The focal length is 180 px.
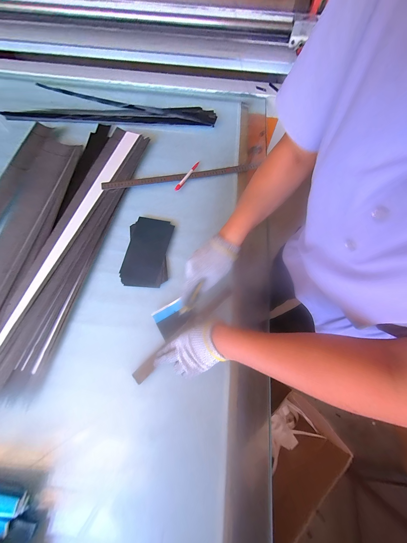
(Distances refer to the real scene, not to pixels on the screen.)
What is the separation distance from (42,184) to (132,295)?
0.468 metres

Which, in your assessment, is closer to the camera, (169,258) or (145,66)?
(169,258)

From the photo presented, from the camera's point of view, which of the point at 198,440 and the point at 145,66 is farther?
the point at 145,66

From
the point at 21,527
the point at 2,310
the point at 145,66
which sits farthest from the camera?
the point at 145,66

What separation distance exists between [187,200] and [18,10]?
875 millimetres

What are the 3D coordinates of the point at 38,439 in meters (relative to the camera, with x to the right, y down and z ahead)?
(-0.336, 0.342, 0.378)

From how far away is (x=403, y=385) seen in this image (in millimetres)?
157

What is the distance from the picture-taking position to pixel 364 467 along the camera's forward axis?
0.916 metres

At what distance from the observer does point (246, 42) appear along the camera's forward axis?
0.640 metres

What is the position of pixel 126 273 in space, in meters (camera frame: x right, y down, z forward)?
(-0.200, 0.006, 0.482)

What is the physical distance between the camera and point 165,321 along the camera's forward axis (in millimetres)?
439

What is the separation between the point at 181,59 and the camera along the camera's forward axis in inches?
27.22

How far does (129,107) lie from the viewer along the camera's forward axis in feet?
2.322

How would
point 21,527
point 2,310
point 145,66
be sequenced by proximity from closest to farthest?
point 21,527 → point 2,310 → point 145,66

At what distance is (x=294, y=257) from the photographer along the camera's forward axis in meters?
0.427

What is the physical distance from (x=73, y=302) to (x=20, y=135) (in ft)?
2.233

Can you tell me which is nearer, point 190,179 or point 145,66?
point 190,179

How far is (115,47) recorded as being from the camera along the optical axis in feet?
2.201

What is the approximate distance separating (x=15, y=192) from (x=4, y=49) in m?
0.761

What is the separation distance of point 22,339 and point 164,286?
34.5 centimetres

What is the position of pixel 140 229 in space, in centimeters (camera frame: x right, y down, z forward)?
(-17.8, -12.0, 52.7)

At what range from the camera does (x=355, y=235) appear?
0.602 feet

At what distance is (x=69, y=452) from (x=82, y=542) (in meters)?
0.135
